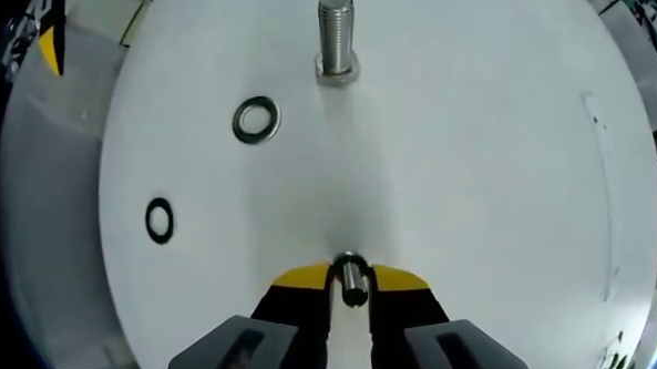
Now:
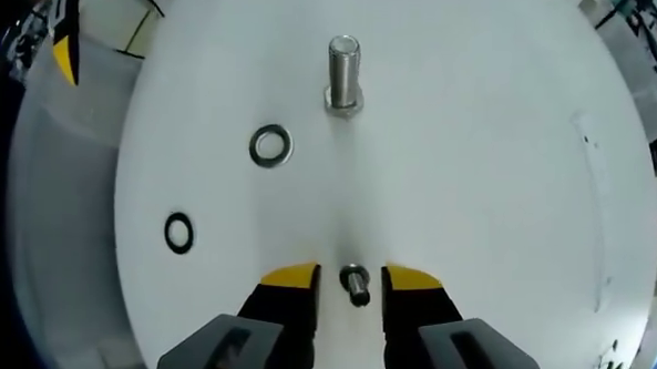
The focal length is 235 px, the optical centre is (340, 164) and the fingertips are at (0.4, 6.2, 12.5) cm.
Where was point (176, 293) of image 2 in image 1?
[160, 285]
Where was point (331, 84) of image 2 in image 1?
[323, 50]
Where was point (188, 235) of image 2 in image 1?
[168, 222]
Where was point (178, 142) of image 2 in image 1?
[160, 123]
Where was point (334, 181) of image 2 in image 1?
[326, 157]
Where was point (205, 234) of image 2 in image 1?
[187, 221]
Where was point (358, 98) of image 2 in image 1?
[353, 64]
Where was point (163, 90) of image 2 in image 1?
[148, 72]
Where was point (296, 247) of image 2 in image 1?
[285, 235]
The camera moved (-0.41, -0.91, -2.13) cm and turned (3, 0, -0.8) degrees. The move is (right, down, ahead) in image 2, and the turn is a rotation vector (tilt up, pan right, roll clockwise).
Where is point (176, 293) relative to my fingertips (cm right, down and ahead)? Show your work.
Match in image 1: (160, 285)
Lens distortion: too large to triangulate
Depth ≈ 14.3 cm
Right of the camera ≈ -14.1 cm
Down from the camera ≈ 11.1 cm
Offset = (right, down, depth) − fingertips = (-14.1, 11.1, 14.3) − (0.4, 6.2, 12.5) = (-14.5, 4.9, 1.8) cm
Between the fingers? no
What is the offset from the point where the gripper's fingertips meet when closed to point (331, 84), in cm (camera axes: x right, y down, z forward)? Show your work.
Match in image 1: (323, 50)
Lens distortion: too large to triangulate
Depth ≈ 16.1 cm
Right of the camera ≈ -0.6 cm
Down from the camera ≈ -5.7 cm
Offset = (right, down, depth) − fingertips = (-0.6, -5.7, 16.1) − (0.4, 6.2, 12.5) = (-1.0, -11.9, 3.6) cm
Between the fingers? no
